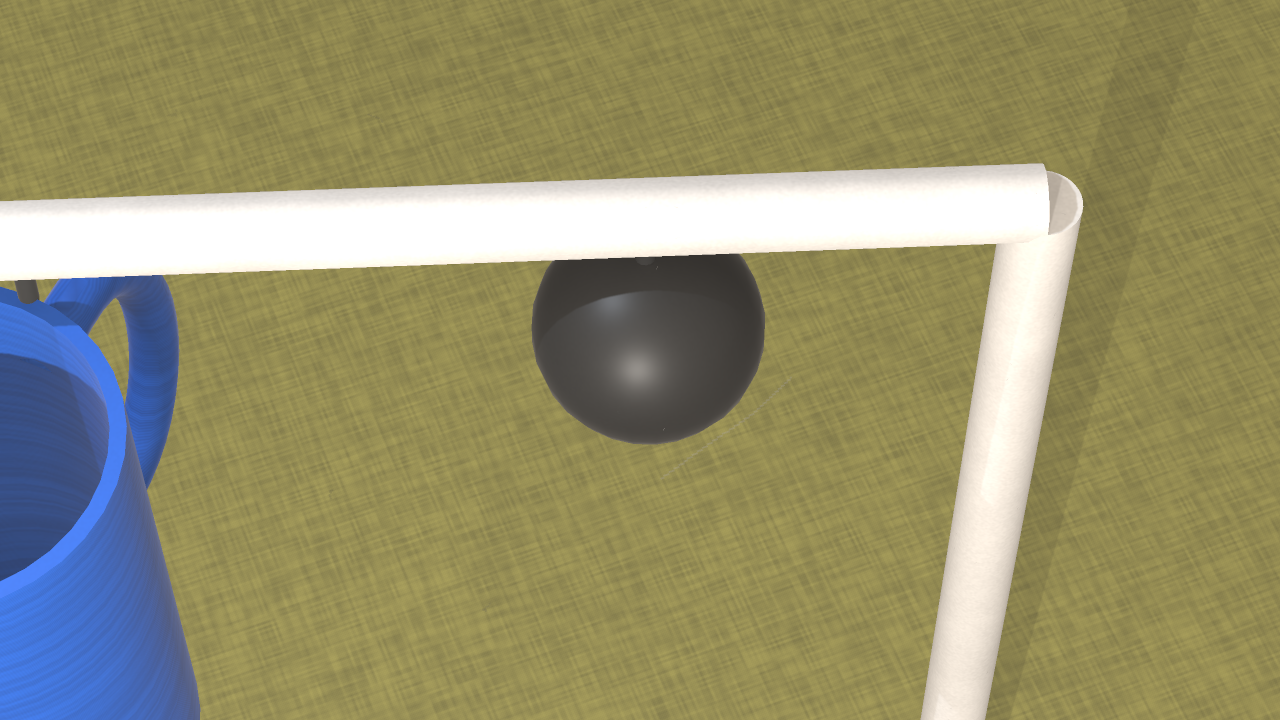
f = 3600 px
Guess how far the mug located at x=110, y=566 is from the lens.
632 mm

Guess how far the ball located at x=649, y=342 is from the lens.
637 mm

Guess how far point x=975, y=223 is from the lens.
627 mm

